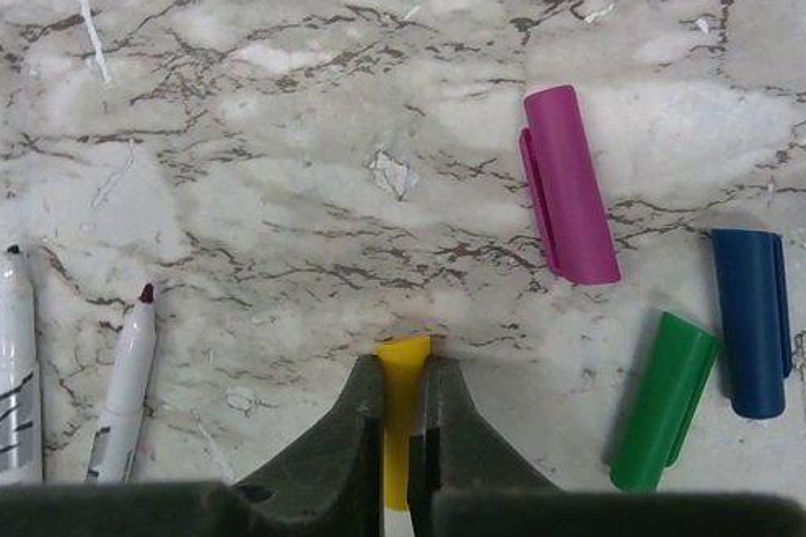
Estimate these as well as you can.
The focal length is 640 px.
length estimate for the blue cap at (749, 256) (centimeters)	4.0
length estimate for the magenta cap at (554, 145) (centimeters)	4.1
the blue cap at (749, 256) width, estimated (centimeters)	1.4
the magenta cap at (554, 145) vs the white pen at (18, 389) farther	white pen
